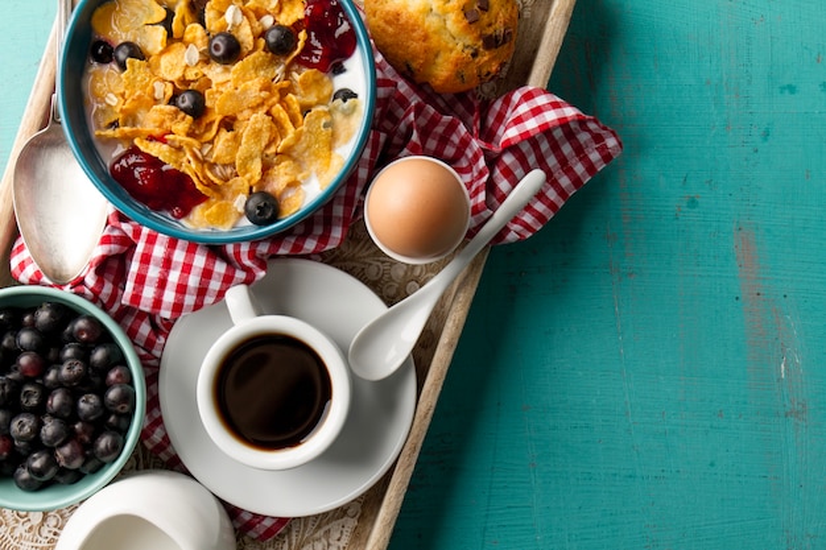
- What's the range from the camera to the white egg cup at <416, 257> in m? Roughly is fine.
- 0.61 m from the camera.
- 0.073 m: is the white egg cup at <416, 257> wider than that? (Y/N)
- N.
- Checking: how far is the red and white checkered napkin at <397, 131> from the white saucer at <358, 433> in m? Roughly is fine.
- Around 0.15 m, point to point.
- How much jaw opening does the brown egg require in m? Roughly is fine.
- Approximately 0.05 m.
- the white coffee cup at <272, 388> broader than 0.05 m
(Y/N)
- Y.
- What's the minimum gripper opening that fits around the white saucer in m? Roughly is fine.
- The white saucer: about 0.12 m.
